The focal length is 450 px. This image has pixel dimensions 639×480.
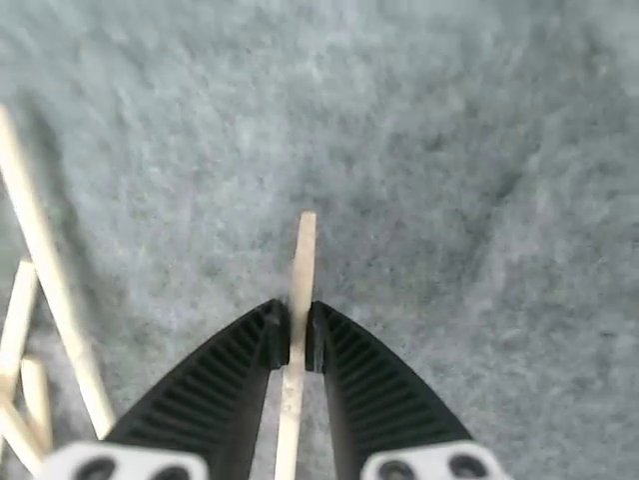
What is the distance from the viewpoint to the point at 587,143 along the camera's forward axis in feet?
0.371

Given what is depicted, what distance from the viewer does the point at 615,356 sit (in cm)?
12.7

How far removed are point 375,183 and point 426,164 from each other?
0.55 inches

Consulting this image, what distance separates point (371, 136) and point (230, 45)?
0.138 ft

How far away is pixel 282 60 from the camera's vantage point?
0.372 ft

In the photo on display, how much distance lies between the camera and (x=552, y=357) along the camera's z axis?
12.8cm

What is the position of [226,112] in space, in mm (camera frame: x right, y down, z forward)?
(-23, -32, 118)

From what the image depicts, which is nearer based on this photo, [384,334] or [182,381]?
[182,381]

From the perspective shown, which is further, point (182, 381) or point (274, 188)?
point (274, 188)

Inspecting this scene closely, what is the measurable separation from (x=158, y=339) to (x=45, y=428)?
0.046 m

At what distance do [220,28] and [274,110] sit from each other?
23mm

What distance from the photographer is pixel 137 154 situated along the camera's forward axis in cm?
12.2

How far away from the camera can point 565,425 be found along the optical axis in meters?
0.134

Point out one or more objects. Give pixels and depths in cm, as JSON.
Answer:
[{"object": "single held chopstick", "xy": [302, 249], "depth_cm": 12.4}]

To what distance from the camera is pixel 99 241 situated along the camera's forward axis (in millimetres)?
129

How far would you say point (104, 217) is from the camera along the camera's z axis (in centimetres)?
12.7

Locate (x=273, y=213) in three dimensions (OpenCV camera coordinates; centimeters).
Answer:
(-1.2, -0.6, 12.4)
